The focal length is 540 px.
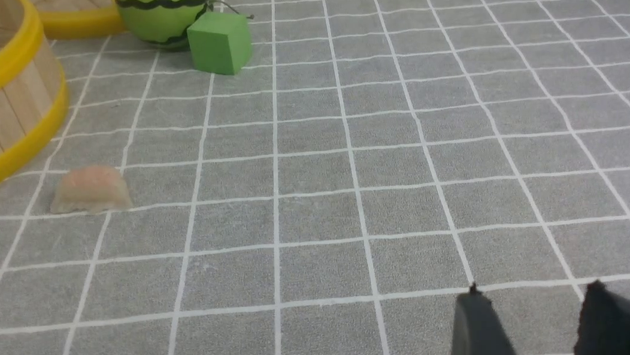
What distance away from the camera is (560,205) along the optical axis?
1.023 ft

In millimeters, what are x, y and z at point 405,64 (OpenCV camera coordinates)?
(73, -91, 442)

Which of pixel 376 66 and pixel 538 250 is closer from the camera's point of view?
pixel 538 250

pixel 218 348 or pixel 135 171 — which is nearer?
pixel 218 348

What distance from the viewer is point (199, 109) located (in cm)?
40.4

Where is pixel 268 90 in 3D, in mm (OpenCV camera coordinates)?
(-36, -66, 420)

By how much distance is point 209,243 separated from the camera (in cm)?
30.0

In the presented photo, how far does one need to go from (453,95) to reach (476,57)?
60mm

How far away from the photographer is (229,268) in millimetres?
286

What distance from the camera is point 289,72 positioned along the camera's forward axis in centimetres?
44.0

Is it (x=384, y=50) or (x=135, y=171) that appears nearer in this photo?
(x=135, y=171)

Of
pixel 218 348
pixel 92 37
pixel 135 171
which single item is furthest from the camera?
pixel 92 37

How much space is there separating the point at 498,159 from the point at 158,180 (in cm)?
21.6

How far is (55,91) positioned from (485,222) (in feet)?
1.00

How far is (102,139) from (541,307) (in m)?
0.29

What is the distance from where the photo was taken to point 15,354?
0.831 ft

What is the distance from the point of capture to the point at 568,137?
0.36m

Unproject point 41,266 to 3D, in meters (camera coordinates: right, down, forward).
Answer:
(-0.147, 0.048, 0.293)

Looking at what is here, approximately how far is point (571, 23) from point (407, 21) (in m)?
0.14

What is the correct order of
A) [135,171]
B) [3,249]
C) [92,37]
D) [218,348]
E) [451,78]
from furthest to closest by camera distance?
[92,37], [451,78], [135,171], [3,249], [218,348]

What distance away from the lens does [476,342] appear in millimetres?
89

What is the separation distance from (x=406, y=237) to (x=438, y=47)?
22.2cm

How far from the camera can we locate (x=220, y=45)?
424mm
